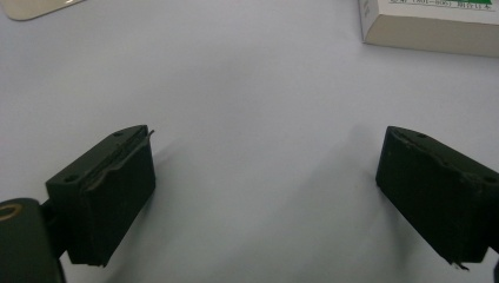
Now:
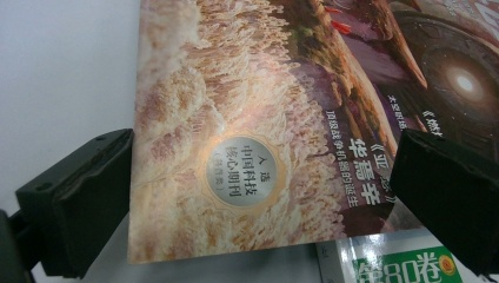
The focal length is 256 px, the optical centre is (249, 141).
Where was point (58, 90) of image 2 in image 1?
out of view
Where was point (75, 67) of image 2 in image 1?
out of view
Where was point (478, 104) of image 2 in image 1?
out of view
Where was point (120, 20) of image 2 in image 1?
out of view
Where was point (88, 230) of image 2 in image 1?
on the gripper
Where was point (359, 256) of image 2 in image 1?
out of view
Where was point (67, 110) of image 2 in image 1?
out of view
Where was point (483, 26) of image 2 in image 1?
out of view
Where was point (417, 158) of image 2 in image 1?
on the gripper
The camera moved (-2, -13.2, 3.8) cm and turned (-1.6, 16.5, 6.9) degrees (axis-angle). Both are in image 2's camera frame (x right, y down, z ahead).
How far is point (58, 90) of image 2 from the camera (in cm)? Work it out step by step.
Match in image 1: out of view, so can't triangulate
Depth by eye ≈ 11.4 cm
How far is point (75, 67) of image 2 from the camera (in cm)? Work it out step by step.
Match in image 1: out of view, so can't triangulate
Depth by eye ≈ 12.0 cm
